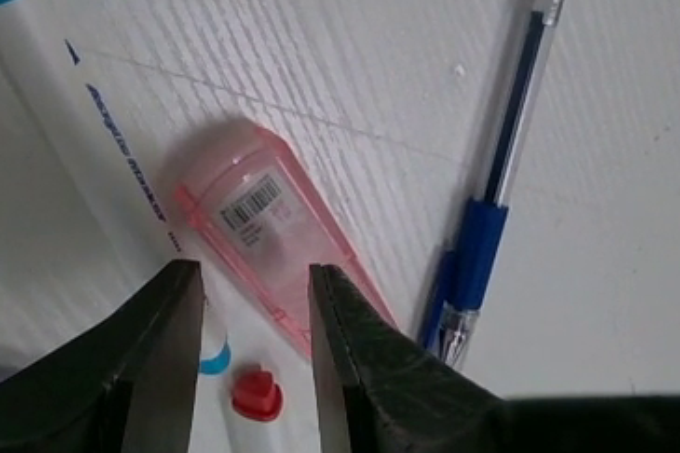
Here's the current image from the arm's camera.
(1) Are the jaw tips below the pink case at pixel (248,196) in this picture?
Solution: Yes.
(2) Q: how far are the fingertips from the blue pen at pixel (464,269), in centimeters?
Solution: 7.1 cm.
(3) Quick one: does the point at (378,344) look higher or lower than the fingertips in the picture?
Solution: Lower.
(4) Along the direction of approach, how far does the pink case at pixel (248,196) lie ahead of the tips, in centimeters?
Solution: 1.4 cm.
